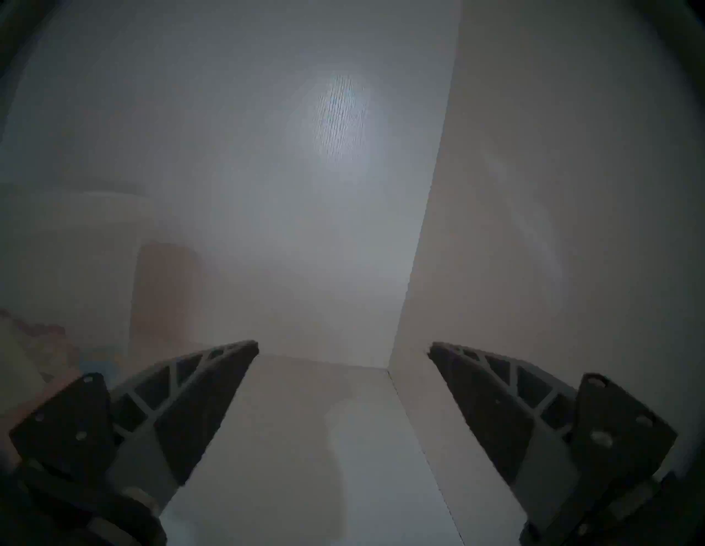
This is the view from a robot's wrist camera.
depth of the spot at pixel 207,329 ... 46.8 cm
camera-to-spot at pixel 372,355 distance ... 50.7 cm
farther from camera (the spot at pixel 461,90 vs the spot at pixel 200,376) ... the spot at pixel 461,90
lens-to-spot at pixel 223,322 distance ... 46.8 cm
depth to the spot at pixel 542,122 ... 20.8 cm
